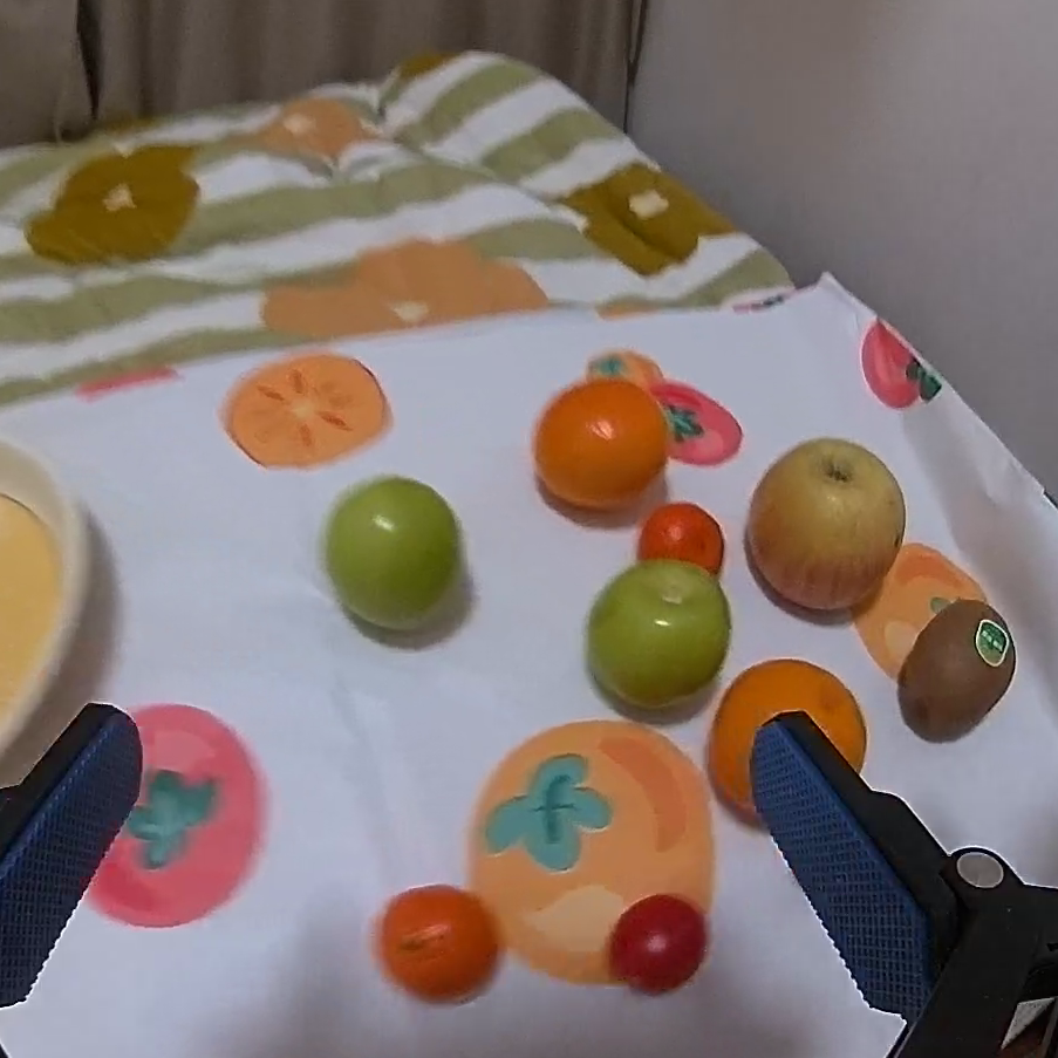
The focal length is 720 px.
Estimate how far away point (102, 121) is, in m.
1.013
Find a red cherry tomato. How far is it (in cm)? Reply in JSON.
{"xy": [660, 939], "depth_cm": 18.2}
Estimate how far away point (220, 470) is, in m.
0.328
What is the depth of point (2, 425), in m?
0.351
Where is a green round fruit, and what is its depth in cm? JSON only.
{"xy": [393, 537], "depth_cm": 24.9}
